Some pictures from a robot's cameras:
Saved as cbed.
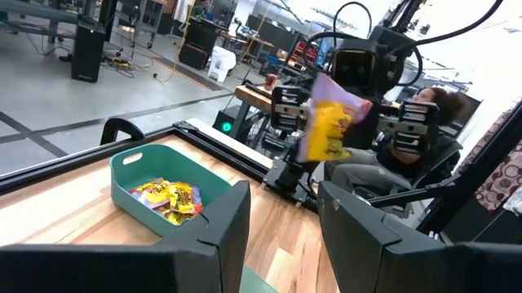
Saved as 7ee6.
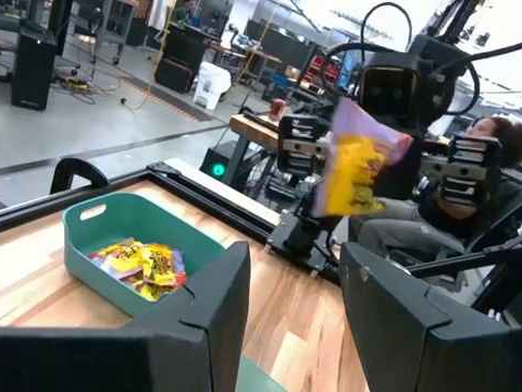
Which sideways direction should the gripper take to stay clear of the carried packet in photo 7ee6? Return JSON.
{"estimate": "left"}
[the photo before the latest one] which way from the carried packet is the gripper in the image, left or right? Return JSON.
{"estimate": "left"}
